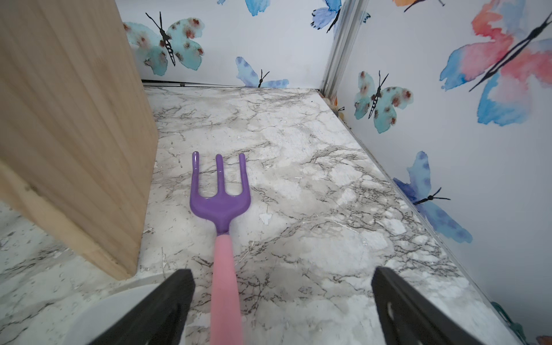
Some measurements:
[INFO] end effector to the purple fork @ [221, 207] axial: 117 millimeters.
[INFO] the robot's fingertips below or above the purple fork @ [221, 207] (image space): Below.
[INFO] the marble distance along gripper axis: 130 millimeters.
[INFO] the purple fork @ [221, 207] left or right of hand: Left.
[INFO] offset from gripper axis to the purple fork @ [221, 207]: Left: 70 millimeters, down: 45 millimeters.
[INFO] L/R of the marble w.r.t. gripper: Right.
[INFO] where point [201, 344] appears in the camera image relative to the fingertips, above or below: Below.
